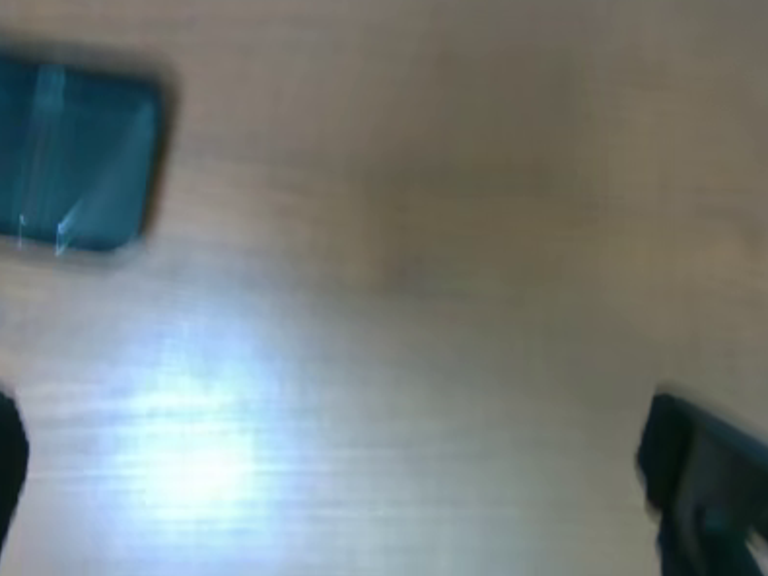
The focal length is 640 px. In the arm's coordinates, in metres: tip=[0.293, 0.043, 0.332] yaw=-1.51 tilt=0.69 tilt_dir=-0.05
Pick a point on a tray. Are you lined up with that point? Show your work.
Tray: at (12, 148)
Where the gripper would land, going straight down: (286, 372)
Offset right in the picture ~ -0.197 m
Offset up in the picture ~ 0.148 m
Picture right, in the arm's axes = (cos(yaw), sin(yaw)) = (cos(-1.51), sin(-1.51)) = (0.061, -0.998)
Picture up, in the arm's axes = (-sin(yaw), cos(yaw)) = (0.998, 0.061)
Move = offset right * picture right + offset up * picture up = -0.197 * (0.061, -0.998) + 0.148 * (0.998, 0.061) = (0.136, 0.206) m
Goal = tip + move = (0.293, 0.043) + (0.136, 0.206) = (0.429, 0.249) m
Distance to move = sqrt(0.136**2 + 0.206**2) = 0.247 m
Lined up (within 0.02 m)? 0.247 >= 0.02, so no
